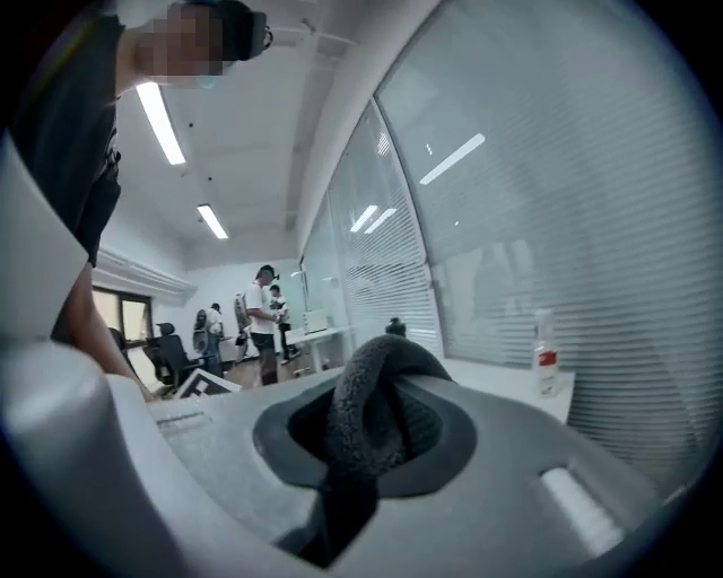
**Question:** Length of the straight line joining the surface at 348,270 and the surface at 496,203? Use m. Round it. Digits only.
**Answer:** 1.3

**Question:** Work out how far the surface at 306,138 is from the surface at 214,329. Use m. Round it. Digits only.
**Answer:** 3.9

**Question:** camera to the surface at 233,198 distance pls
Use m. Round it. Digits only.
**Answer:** 2.8

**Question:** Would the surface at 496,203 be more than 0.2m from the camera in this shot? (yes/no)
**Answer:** yes

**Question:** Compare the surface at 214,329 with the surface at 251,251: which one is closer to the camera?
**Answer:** surface at 214,329

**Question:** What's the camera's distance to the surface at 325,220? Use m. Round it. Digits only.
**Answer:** 2.1

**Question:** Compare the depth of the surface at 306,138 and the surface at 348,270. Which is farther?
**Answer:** surface at 306,138

